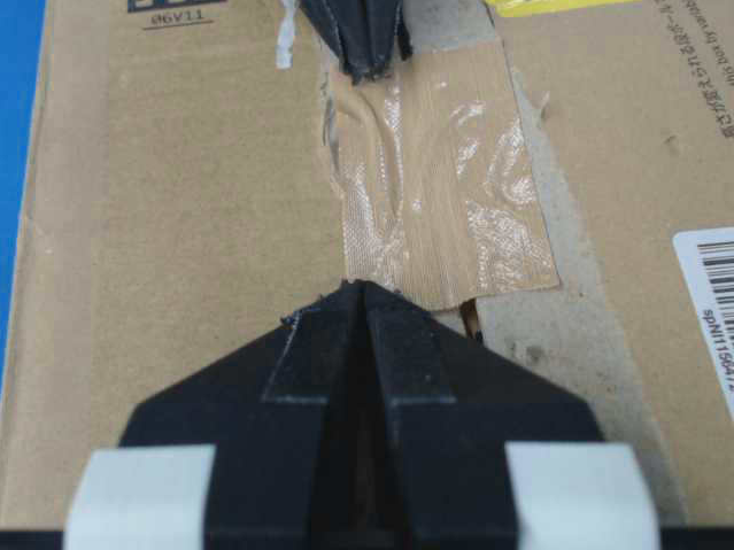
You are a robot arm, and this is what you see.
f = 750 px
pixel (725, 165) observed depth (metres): 0.18
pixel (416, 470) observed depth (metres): 0.08
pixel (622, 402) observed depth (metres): 0.16
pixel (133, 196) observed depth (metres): 0.19
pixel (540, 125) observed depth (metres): 0.19
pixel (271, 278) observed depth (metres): 0.18
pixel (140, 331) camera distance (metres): 0.17
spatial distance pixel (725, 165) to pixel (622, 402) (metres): 0.07
